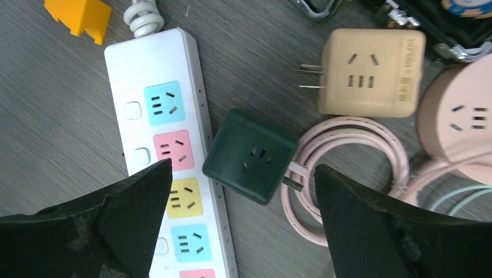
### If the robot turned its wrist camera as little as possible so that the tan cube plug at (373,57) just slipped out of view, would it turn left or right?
left

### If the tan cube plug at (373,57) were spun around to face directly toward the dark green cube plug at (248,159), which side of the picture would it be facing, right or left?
left

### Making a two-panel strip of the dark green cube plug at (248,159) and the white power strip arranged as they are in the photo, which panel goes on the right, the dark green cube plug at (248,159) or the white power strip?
the dark green cube plug

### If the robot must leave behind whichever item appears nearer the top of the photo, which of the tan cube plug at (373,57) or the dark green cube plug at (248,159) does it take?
the dark green cube plug

